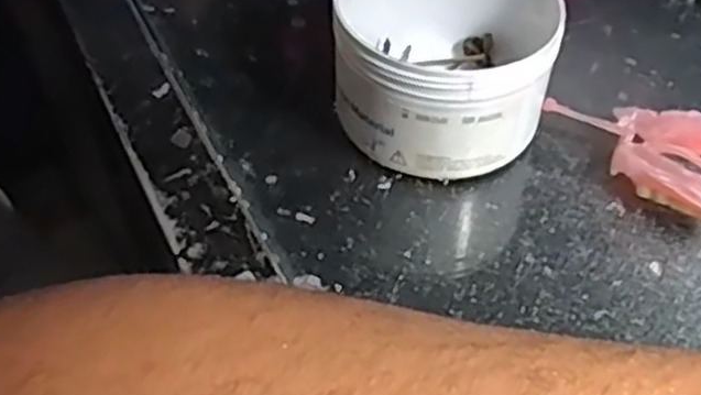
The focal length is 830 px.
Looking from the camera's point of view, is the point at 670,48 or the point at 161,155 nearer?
the point at 161,155

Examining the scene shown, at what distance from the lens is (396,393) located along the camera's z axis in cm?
21.0

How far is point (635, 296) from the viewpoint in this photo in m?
0.31

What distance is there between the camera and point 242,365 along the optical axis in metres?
0.21

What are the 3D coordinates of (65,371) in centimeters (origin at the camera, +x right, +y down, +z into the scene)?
(-7.0, 4.3, 21.2)

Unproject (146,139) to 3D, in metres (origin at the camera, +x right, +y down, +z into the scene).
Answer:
(-0.086, -0.025, 0.363)

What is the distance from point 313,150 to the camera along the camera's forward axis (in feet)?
1.18

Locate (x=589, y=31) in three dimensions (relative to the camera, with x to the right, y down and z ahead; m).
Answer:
(0.123, -0.086, 0.419)

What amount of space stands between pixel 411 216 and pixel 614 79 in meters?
0.14

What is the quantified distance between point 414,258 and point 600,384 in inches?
4.85

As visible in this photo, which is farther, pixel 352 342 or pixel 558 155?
pixel 558 155

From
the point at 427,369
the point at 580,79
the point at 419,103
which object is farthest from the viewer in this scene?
the point at 580,79

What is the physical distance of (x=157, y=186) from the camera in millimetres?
346

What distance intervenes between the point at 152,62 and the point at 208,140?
61 mm

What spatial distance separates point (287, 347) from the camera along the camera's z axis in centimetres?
21.8

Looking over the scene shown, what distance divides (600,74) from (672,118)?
5.7 cm

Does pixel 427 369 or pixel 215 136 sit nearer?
pixel 427 369

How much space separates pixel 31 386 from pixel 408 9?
24.1 cm

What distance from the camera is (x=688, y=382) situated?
0.662 feet

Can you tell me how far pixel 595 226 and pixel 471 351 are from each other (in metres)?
0.14

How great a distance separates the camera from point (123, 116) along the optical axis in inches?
14.75

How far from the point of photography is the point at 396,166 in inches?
13.48

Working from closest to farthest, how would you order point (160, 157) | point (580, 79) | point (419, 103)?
point (419, 103) → point (160, 157) → point (580, 79)
